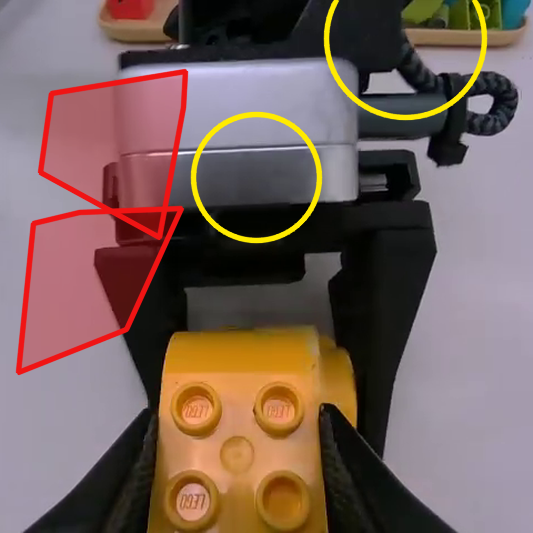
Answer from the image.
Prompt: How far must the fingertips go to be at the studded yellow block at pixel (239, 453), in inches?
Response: 0.4 in

